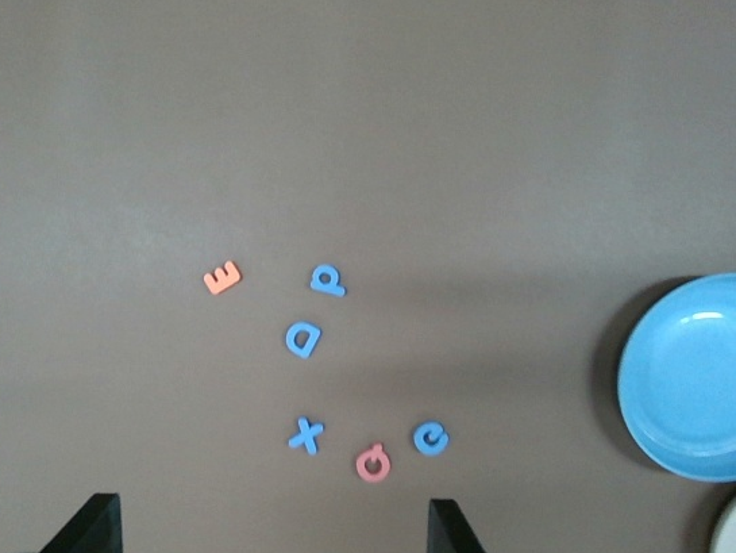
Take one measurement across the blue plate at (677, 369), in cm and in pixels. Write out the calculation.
True span ≈ 17.7 cm
Edges: (677, 288), (677, 472)
Span in pixels = 472 - 288 = 184 px
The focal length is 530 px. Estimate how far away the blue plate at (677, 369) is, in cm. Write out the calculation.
Distance = focal length × true span / span in pixels = 530 × 17.7 / 184 = 51.0 cm
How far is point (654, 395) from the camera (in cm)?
50.8
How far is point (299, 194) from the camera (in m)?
0.50
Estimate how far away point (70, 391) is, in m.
0.52
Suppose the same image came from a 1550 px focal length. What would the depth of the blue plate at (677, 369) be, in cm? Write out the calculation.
Distance = focal length × true span / span in pixels = 1550 × 17.7 / 184 = 149.1 cm
